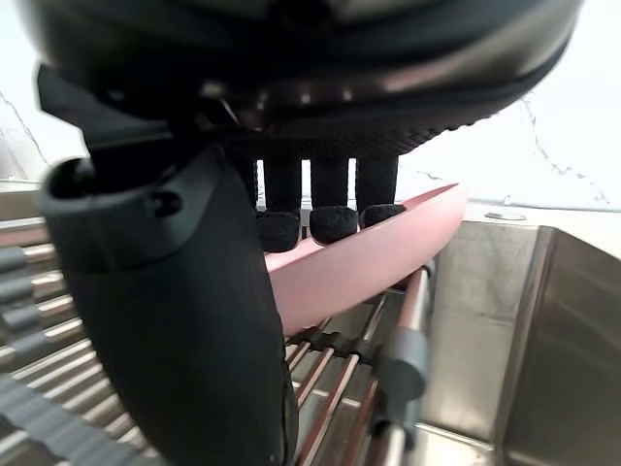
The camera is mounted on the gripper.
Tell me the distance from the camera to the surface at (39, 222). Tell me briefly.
Somewhere near 19.3 centimetres.
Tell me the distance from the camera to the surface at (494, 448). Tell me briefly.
Somewhere near 22.6 centimetres.
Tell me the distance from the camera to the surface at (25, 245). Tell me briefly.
Somewhere near 17.3 centimetres.
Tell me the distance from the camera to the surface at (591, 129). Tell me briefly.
Somewhere near 28.9 centimetres.
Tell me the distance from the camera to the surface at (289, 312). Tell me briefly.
Somewhere near 8.5 centimetres.
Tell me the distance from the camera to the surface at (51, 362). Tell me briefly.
Somewhere near 13.8 centimetres.
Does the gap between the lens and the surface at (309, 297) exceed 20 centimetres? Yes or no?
no
